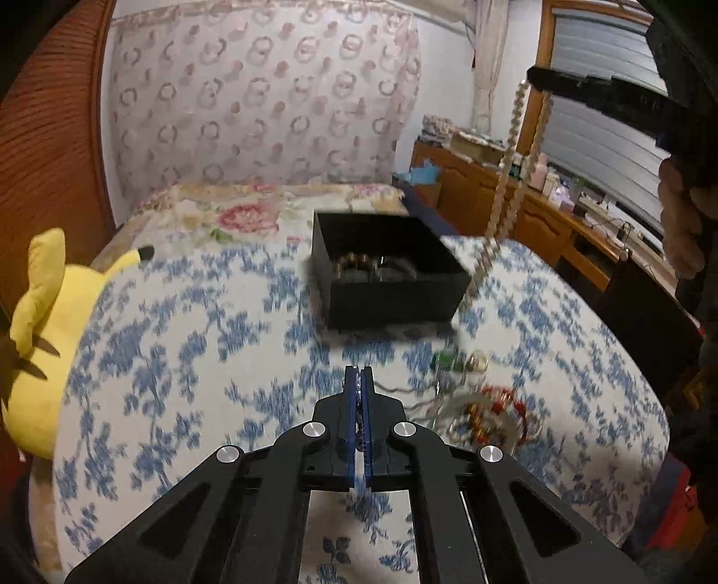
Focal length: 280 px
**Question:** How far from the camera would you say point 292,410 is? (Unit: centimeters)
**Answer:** 18 centimeters

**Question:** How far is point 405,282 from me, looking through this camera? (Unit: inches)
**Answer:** 9 inches

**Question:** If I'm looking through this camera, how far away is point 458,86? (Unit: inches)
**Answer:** 67 inches

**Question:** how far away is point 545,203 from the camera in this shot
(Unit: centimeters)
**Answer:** 113 centimeters

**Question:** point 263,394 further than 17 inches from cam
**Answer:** no

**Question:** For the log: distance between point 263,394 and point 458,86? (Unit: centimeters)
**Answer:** 264 centimeters

